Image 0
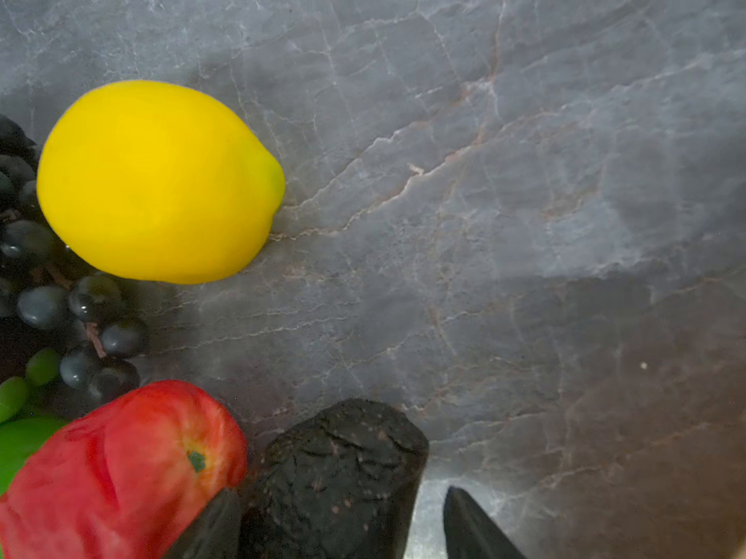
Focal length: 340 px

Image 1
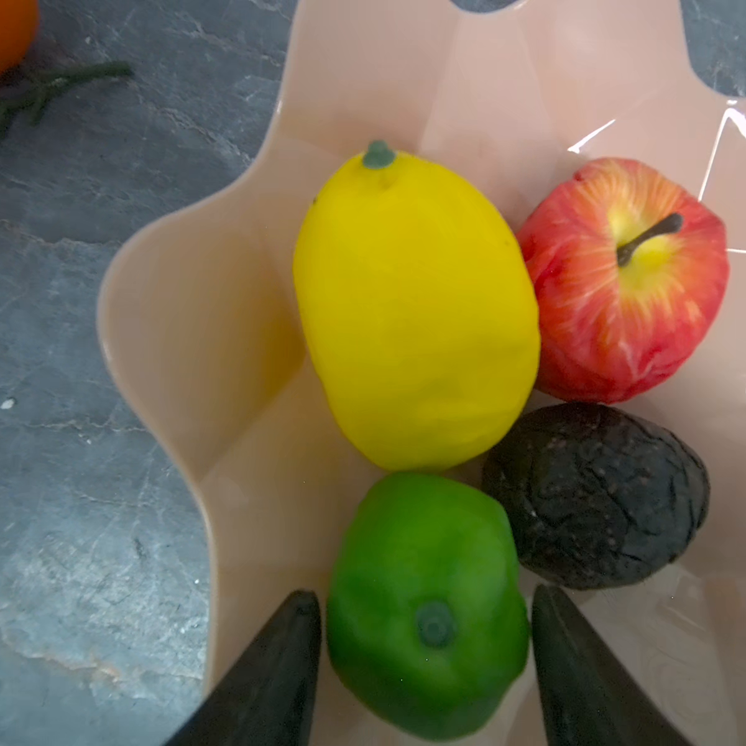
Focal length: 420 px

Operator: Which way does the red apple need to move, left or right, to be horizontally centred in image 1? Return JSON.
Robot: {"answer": "left"}
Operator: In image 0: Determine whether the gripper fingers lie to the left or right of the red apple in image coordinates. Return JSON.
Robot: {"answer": "right"}
